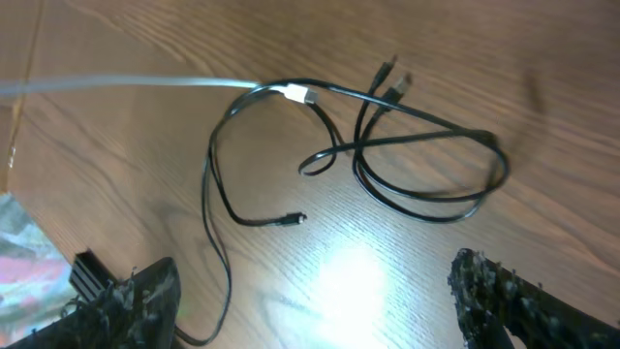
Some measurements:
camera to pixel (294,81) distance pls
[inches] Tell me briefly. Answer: Roughly 14.0 in.
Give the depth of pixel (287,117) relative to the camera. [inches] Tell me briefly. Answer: Approximately 14.2 in.
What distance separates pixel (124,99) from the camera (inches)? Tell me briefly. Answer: That's 20.0 in.
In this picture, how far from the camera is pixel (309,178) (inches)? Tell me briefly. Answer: Close to 13.8 in.
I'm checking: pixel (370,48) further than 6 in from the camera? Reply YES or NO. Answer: YES
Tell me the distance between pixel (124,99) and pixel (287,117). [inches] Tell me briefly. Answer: 12.4 in or so.
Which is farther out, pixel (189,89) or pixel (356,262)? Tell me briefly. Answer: That would be pixel (189,89).
